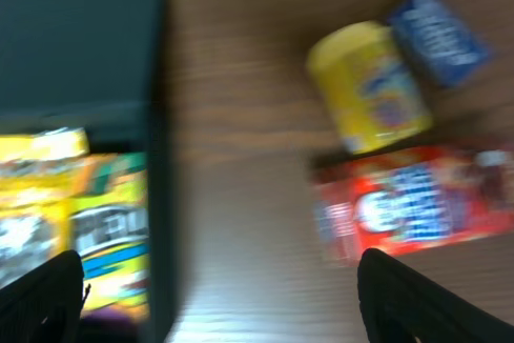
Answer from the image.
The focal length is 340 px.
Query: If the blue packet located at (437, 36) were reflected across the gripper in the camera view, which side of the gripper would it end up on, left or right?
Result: left
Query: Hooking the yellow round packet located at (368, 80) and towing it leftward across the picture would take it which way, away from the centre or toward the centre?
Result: toward the centre
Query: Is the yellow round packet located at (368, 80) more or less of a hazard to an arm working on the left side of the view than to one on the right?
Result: less
